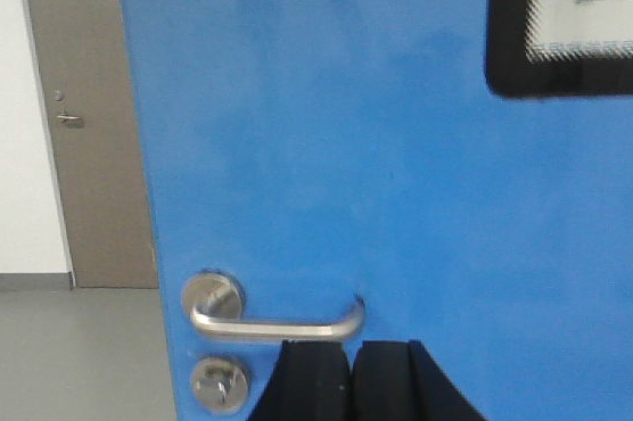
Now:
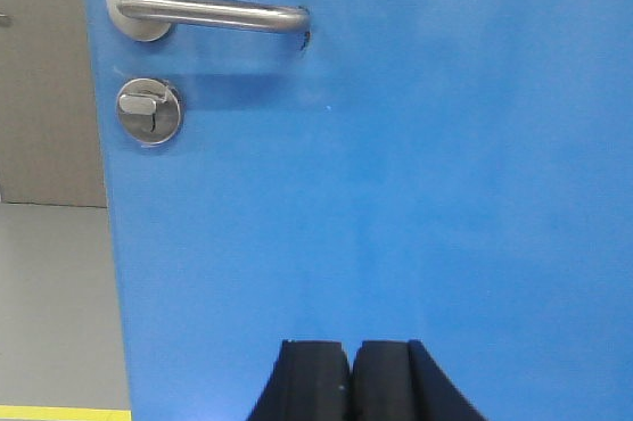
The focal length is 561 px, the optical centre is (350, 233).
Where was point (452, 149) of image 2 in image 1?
[511, 415]
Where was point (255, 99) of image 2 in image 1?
hidden
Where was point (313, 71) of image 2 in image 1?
hidden
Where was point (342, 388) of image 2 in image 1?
on the gripper
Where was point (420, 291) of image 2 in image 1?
out of view
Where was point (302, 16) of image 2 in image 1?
[359, 329]
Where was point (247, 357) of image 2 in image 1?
out of view
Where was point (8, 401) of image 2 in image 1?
out of view
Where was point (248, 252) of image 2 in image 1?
out of view
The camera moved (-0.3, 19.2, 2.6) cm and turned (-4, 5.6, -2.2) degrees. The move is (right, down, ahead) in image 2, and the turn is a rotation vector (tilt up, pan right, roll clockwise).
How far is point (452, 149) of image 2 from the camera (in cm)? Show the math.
In image 1: (511, 415)
Lens distortion: small
Corrected for the turn = (511, 415) rotated by (4, -5.6, 2.2) degrees = (445, 374)
Disparity in y = 374 - 149 = 225 px
Pixels from centre = 374 - 233 = 141 px
Depth = (focal length * move down - pixels from centre * move ahead) / disparity = (561 * 19.2 - 141 * 2.6) / 225 = (10771.2 - 366.6) / 225 = 10404.6 / 225 = 46.2 cm
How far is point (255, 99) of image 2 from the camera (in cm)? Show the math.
In image 1: hidden, so can't triangulate
Estimated depth ≈ 45.8 cm
